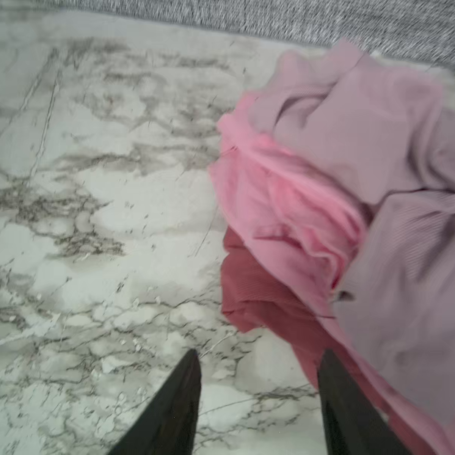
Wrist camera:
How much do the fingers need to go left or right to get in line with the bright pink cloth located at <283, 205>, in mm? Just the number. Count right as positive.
+17
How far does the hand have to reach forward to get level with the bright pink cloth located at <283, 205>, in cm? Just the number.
10.6
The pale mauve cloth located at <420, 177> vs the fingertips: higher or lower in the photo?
higher
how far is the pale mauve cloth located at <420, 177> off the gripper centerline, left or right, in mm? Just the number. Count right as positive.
+105
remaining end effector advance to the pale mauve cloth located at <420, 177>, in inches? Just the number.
3.8
